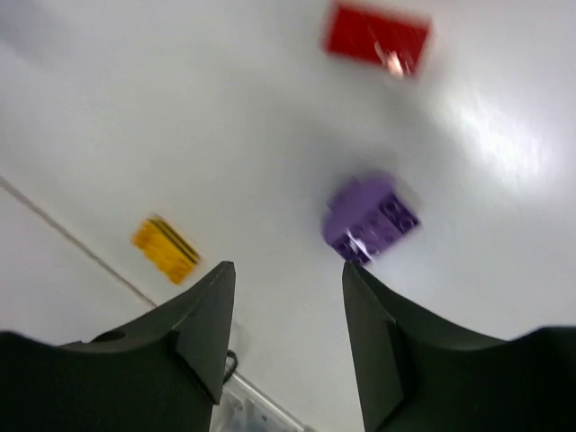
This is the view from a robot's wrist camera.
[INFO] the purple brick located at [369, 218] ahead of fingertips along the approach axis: 7.7 centimeters
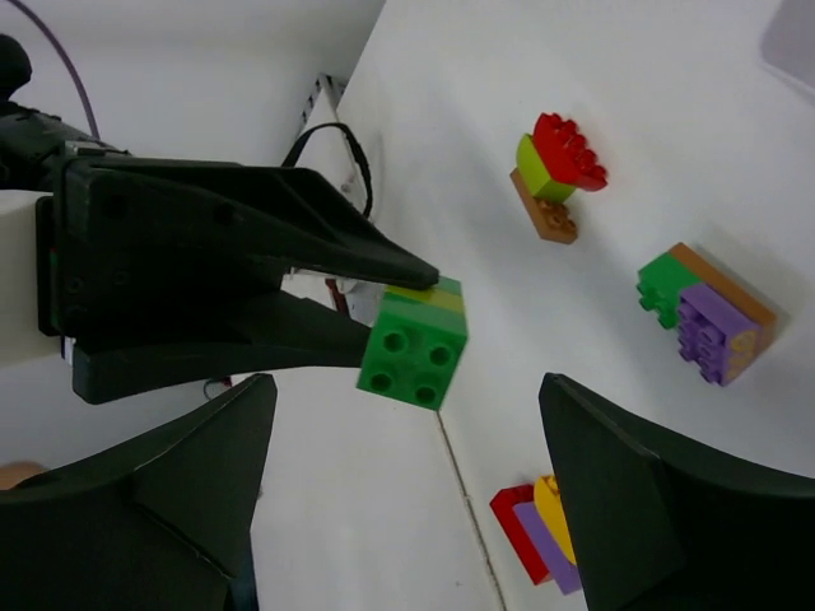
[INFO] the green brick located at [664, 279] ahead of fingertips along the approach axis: 10.5 centimeters
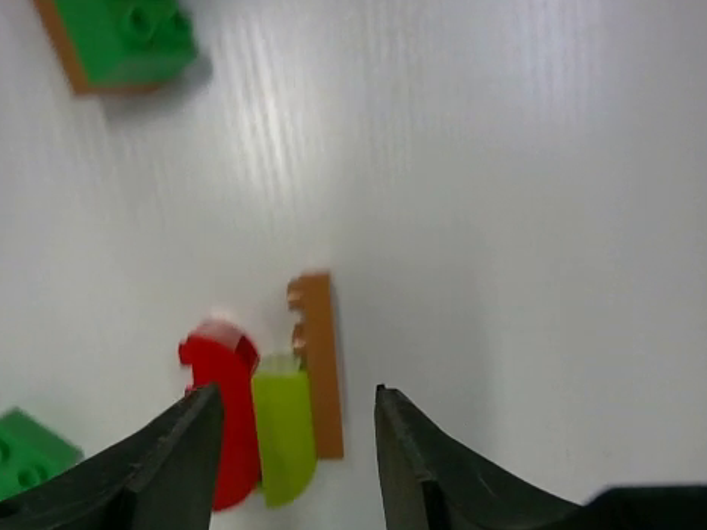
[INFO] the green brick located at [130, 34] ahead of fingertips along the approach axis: 9.2 centimeters
